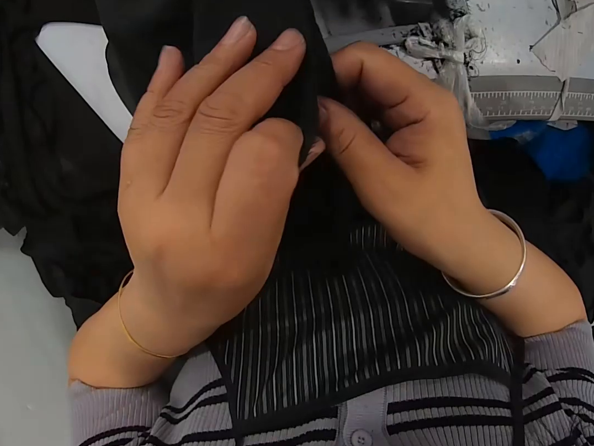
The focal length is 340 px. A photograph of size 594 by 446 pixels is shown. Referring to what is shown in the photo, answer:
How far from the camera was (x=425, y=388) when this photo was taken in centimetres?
17.6

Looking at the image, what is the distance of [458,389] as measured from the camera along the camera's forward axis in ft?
0.562

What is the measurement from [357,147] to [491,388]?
0.167 meters

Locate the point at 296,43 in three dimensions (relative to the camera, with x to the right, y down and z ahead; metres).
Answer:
(0.001, -0.073, 0.125)

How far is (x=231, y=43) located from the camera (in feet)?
0.395

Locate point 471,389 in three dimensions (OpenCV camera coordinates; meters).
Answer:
(0.110, 0.098, 0.170)

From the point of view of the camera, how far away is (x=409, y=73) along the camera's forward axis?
134 millimetres

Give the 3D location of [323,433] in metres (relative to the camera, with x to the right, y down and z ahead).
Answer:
(0.017, 0.114, 0.161)

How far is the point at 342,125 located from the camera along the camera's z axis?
0.506 ft

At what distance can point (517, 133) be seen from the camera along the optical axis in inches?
28.82

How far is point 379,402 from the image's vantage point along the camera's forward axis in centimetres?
17.0

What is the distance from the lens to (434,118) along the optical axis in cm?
13.8

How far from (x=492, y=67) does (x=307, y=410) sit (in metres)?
0.256

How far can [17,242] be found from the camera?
568 mm
